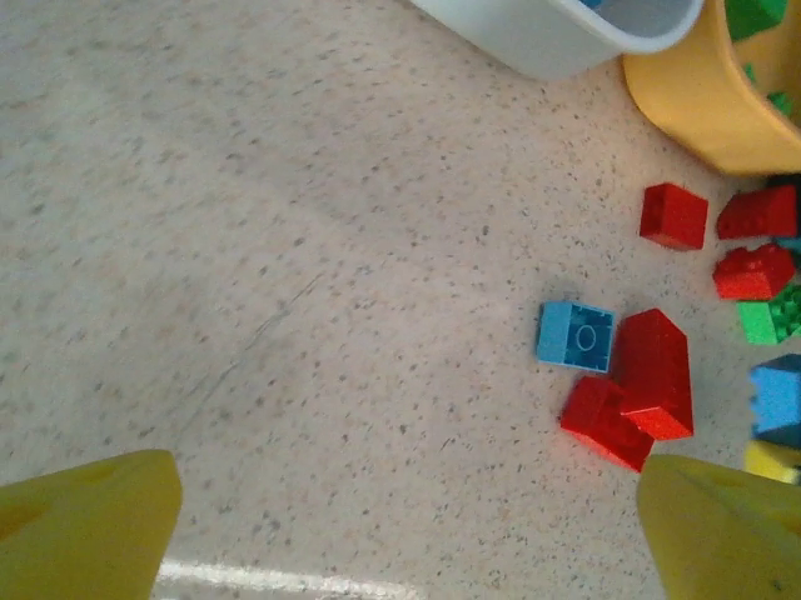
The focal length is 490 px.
**If motion from the small blue studded plastic brick at (573, 338)'s position to the green brick at (769, 321)'s position continued one more equal step, would it end up to the left or right of the green brick at (769, 321)?
(1) right
(2) left**
(1)

**In image pixels, stepping by dx = x of the green brick at (769, 321) minus x of the small blue studded plastic brick at (573, 338) moves you which way, right or left?
(1) right
(2) left**
(1)

**After mirroring the image left-to-right, on which side of the gripper, right or left, would the long red plastic brick at (652, 359) sit?
(1) right
(2) left**
(2)

**Which way should the gripper drift, left or right, to steer clear of the long red plastic brick at (652, 359)?
(1) left
(2) right**
(1)

